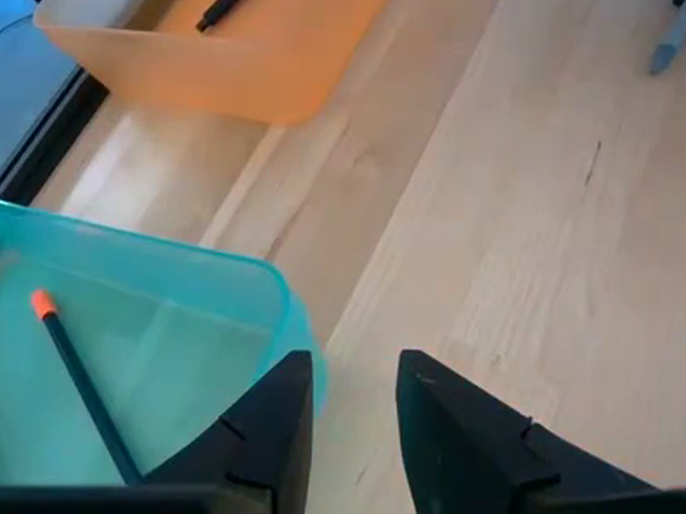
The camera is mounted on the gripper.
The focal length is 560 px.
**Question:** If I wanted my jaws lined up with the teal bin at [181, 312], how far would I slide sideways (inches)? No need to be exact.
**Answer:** left 3

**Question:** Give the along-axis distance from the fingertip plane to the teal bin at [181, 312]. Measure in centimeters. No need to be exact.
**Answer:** 16

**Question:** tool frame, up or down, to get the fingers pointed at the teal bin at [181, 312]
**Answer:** down

